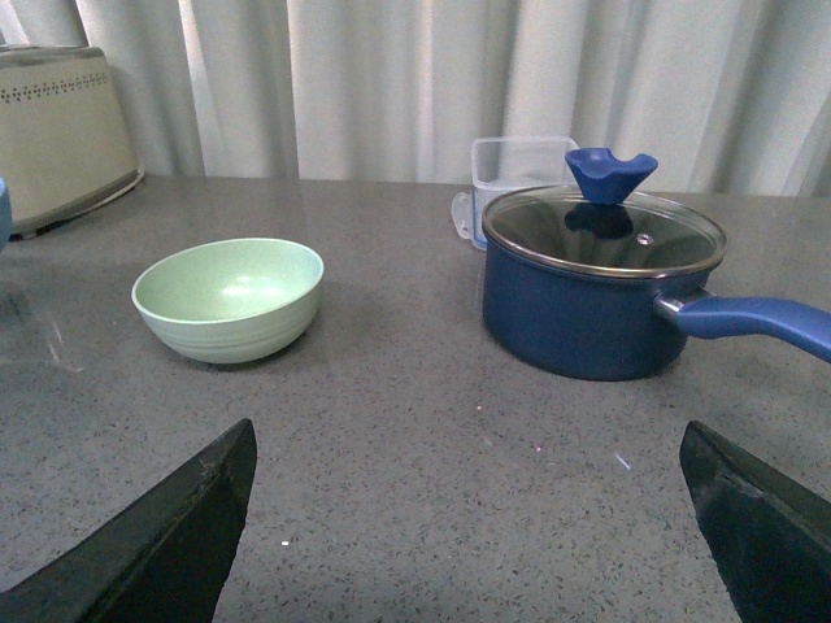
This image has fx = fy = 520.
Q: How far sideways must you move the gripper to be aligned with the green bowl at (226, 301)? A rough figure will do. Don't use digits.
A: Left by seventeen centimetres.
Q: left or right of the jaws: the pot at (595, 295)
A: Right.
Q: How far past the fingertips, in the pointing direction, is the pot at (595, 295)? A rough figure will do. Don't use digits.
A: Twenty-two centimetres.
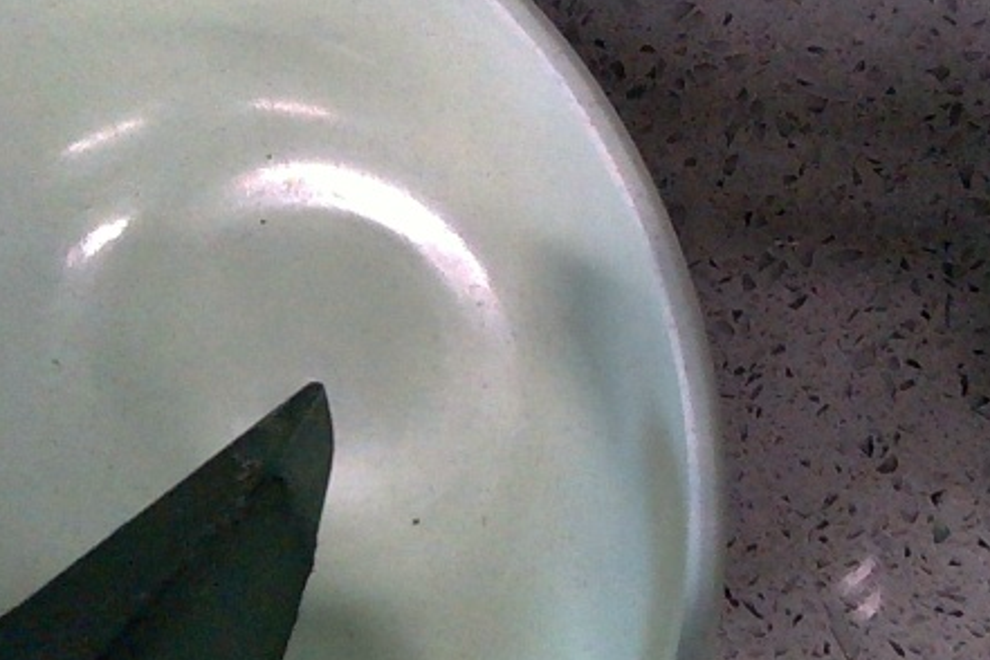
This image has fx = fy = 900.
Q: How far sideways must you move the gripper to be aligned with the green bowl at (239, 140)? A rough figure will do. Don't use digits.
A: Left by seven centimetres.
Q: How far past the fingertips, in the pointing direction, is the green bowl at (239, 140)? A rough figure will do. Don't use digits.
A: Five centimetres.
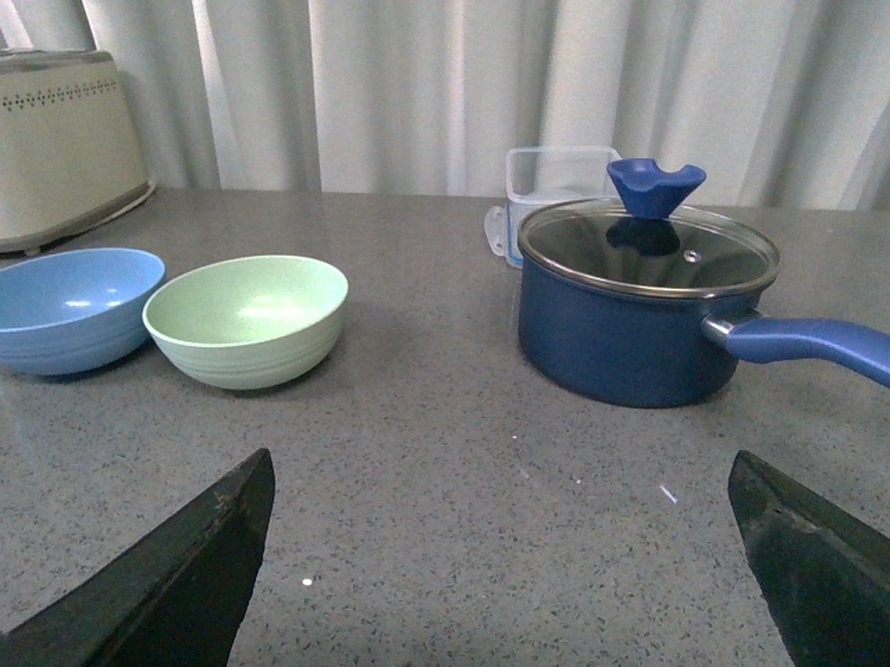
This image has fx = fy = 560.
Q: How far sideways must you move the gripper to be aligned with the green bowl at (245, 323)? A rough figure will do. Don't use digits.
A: Left by seventeen centimetres.
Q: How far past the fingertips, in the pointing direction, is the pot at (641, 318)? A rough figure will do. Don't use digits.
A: Twenty-two centimetres.
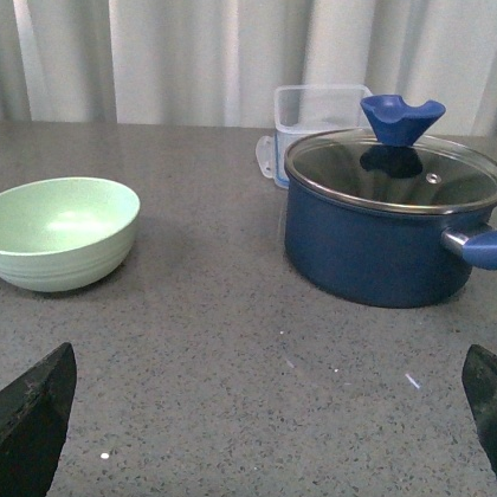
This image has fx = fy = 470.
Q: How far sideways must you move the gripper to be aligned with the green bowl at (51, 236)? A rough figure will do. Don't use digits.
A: Left by seventeen centimetres.
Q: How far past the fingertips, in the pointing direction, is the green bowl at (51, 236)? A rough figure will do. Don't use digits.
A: Thirty-one centimetres.
